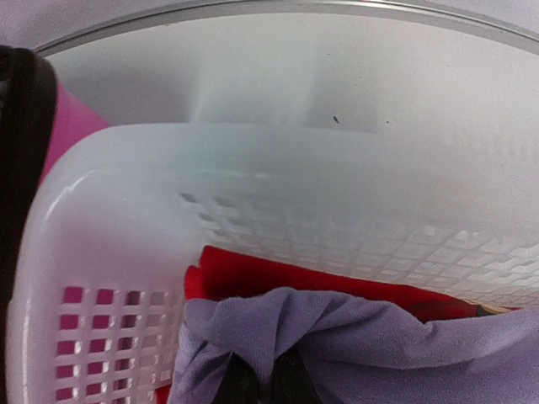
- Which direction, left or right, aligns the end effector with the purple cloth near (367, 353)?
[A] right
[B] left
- [A]
